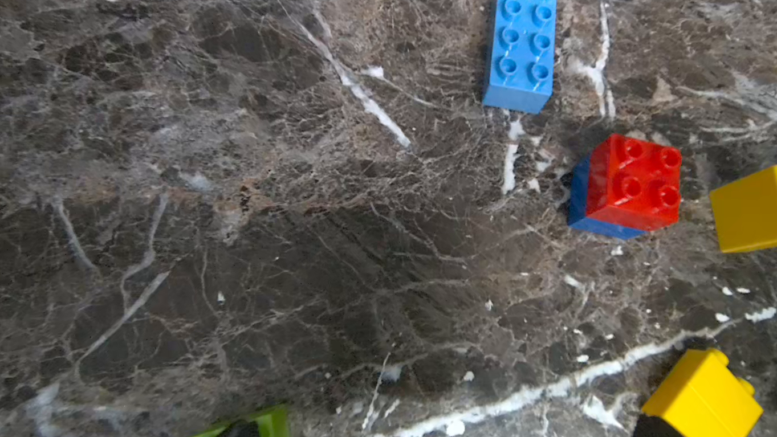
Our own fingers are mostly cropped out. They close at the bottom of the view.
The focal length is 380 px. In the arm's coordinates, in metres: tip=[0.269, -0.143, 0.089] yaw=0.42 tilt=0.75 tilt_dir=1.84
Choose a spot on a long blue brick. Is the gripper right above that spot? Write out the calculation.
Long blue brick: pixel (524, 33)
Where the gripper would land: (417, 389)
Error right in the picture ≈ 0.051 m
Error up in the picture ≈ 0.159 m
Picture right, in the arm's axes = (cos(yaw), sin(yaw)) = (cos(0.42), sin(0.42)) = (0.913, 0.408)
Picture up, in the arm's axes = (-sin(yaw), cos(yaw)) = (-0.408, 0.913)
Move = error right · picture right + error up · picture up = 0.051 · (0.913, 0.408) + 0.159 · (-0.408, 0.913) = (-0.018, 0.166) m
New position = tip + move = (0.269, -0.143) + (-0.018, 0.166) = (0.251, 0.023) m
Length of the move = √((-0.018)² + 0.166²) = 0.167 m
Lined up (within 0.02 m)? 0.167 ≥ 0.02, so no
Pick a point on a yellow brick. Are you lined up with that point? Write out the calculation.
Yellow brick: pixel (767, 214)
Where the gripper would land: (417, 389)
Error right in the picture ≈ 0.157 m
Error up in the picture ≈ 0.070 m
Picture right, in the arm's axes = (cos(yaw), sin(yaw)) = (cos(0.42), sin(0.42)) = (0.913, 0.408)
Picture up, in the arm's axes = (-sin(yaw), cos(yaw)) = (-0.408, 0.913)
Move = error right · picture right + error up · picture up = 0.157 · (0.913, 0.408) + 0.070 · (-0.408, 0.913) = (0.115, 0.128) m
New position = tip + move = (0.269, -0.143) + (0.115, 0.128) = (0.384, -0.015) m
Length of the move = √(0.115² + 0.128²) = 0.172 m
Lined up (within 0.02 m)? 0.172 ≥ 0.02, so no
